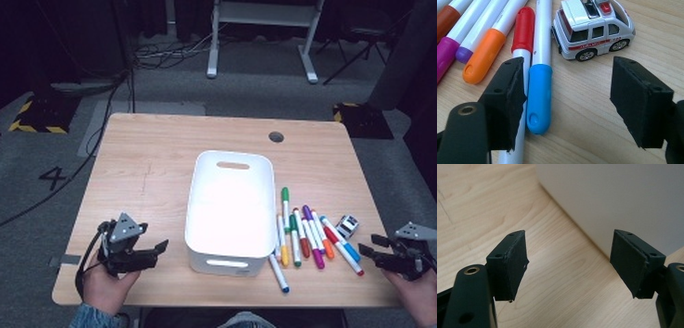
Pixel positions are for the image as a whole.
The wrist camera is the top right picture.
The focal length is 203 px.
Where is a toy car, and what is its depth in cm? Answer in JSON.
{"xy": [593, 25], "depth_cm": 14.0}
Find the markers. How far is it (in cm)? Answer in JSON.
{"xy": [470, 16], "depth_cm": 18.0}
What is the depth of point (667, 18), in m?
0.184
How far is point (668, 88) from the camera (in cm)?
6.9
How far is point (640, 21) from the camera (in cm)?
18.4
